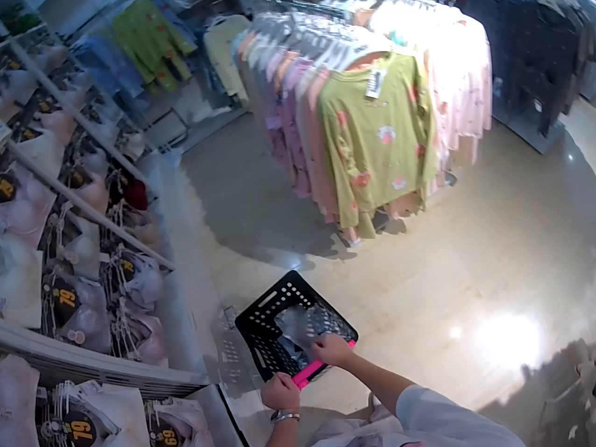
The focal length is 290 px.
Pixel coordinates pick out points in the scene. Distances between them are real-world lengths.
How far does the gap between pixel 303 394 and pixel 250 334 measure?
0.500 meters

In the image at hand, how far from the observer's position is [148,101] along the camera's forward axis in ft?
6.822

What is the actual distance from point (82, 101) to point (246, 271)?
156.9 cm

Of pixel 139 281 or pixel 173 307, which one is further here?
pixel 173 307

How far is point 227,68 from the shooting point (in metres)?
2.054

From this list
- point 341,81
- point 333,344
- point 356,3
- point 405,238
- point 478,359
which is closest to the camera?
point 333,344

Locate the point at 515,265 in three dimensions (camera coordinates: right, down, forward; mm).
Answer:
(1237, 216, 1276)

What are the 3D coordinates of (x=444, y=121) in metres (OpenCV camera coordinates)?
(0.604, -0.426, 1.023)

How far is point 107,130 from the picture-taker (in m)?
1.416

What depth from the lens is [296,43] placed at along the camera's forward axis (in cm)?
87.5

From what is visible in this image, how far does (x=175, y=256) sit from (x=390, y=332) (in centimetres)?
126.8

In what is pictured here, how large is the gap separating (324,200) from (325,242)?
20.99 inches

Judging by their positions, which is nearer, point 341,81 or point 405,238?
point 341,81

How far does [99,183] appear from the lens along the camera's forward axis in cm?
109.0

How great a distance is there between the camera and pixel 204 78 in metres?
2.172

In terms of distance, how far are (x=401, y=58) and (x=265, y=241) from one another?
1.408 metres

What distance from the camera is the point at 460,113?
1026mm

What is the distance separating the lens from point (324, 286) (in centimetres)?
165.8

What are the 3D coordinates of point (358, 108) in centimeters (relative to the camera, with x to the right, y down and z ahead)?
(18.4, -35.1, 81.1)

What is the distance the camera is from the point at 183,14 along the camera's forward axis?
1.714 metres

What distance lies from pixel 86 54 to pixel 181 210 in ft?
4.820

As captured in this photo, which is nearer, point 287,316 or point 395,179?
point 395,179

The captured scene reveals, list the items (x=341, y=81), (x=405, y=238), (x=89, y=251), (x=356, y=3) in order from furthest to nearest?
(x=405, y=238) → (x=356, y=3) → (x=89, y=251) → (x=341, y=81)
